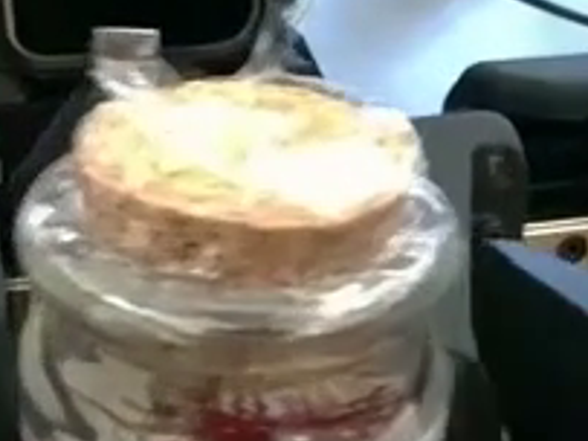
Question: What's the z-distance of the spot at pixel column 163, row 364 from the camera? Roughly is fine. Reply in plain English.
Answer: 7 centimetres.

Question: Would the spot at pixel column 186, row 349 be more than 6 centimetres from the camera in this shot? True or false?
Answer: True.

Question: Find the depth of the spot at pixel column 169, row 18. Roughly is fine. Reply in plain English.
Answer: Its depth is about 16 centimetres.

Question: How far is the spot at pixel column 181, row 227 from where the picture was taken? Roughly is fine. Reply in plain English.
Answer: Depth: 7 centimetres.

